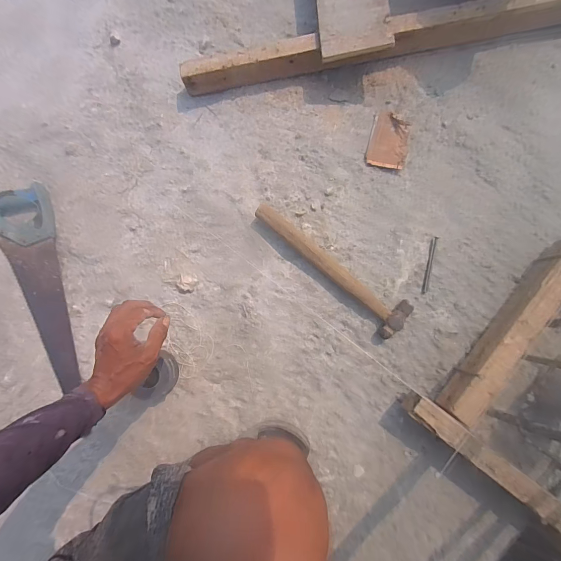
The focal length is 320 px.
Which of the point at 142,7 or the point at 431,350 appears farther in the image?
the point at 142,7

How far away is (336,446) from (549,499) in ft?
1.049

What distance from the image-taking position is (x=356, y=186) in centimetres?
64.1

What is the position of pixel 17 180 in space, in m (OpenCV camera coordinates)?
(-0.588, -0.225, 0.714)

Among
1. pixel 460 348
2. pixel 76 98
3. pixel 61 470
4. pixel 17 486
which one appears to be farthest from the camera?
pixel 76 98

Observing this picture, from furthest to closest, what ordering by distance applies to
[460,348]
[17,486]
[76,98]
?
[76,98], [460,348], [17,486]

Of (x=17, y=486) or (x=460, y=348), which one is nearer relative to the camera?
(x=17, y=486)

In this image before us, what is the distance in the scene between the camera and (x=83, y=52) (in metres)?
0.758

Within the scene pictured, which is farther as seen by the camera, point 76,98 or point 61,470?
point 76,98

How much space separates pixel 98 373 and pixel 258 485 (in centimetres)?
31.0

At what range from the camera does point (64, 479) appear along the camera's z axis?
62.5 cm

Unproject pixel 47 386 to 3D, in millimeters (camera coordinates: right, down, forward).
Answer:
(-470, 214, 644)

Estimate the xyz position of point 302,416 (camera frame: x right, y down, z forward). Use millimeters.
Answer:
(41, 258, 603)

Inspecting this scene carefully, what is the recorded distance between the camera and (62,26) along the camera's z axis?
0.773 m

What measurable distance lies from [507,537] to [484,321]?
1.176ft

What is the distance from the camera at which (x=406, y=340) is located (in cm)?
59.1

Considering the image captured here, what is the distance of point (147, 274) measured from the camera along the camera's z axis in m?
0.654

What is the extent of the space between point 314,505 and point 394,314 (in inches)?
15.57

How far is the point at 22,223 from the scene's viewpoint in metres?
0.681

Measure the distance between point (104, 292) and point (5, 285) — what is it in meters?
0.234

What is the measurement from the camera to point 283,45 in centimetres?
71.6

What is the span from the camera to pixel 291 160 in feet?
2.174

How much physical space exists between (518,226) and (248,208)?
523 mm
